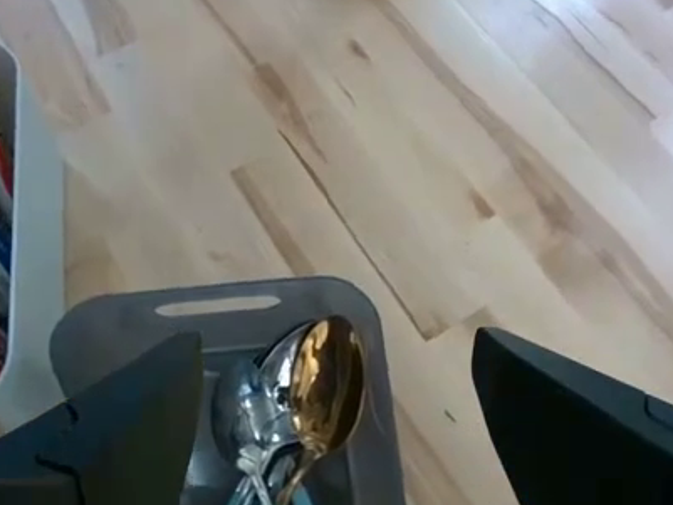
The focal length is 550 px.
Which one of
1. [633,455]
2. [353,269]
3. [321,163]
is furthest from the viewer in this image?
[321,163]

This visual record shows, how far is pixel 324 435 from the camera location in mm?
253

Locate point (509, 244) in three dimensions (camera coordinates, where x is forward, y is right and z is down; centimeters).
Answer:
(34.7, 10.6, -0.5)

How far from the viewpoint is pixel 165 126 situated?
0.357m

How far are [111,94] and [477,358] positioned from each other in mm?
332

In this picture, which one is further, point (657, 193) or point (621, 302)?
point (657, 193)

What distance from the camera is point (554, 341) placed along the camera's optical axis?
0.325m

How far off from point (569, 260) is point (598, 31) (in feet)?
0.636

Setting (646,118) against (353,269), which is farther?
(646,118)

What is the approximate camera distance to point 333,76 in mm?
386

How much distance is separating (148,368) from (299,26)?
36.5 centimetres

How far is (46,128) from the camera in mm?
306

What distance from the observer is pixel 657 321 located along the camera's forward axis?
336 mm

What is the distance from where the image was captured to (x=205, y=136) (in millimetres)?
357

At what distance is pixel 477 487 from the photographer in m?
0.289

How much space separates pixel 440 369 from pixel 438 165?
0.440 feet

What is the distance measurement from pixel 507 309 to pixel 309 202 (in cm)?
13.5

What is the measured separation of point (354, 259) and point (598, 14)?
0.280 meters

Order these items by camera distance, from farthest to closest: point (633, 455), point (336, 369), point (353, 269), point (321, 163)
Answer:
1. point (321, 163)
2. point (353, 269)
3. point (336, 369)
4. point (633, 455)

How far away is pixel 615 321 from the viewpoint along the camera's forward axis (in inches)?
13.12

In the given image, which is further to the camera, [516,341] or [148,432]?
[516,341]

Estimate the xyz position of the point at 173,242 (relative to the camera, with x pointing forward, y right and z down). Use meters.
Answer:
(0.325, -0.098, -0.006)

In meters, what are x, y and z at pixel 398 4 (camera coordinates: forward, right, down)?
(0.417, 0.046, -0.185)
